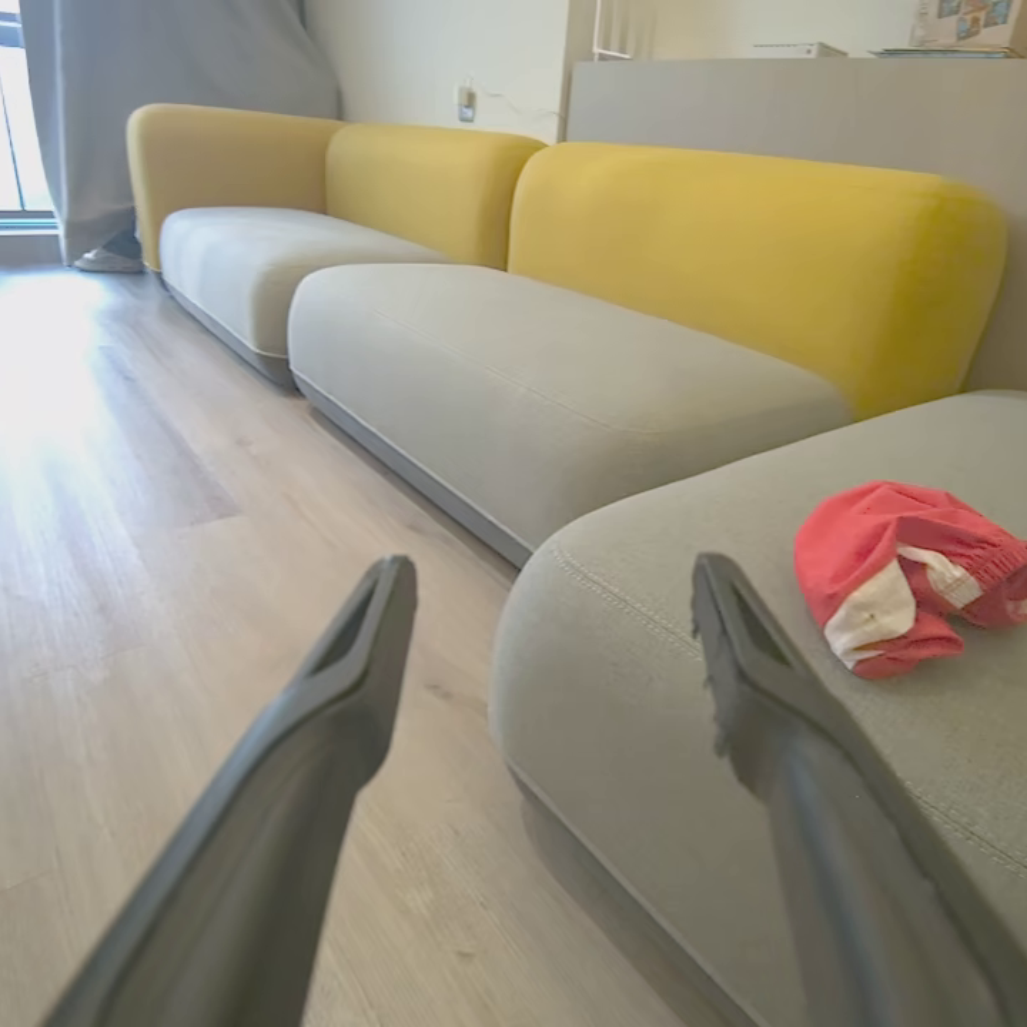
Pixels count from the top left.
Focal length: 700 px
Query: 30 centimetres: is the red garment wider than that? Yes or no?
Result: no
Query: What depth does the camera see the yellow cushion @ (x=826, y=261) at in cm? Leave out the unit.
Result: 115.9
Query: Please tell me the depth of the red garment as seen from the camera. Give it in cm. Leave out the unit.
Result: 43.1
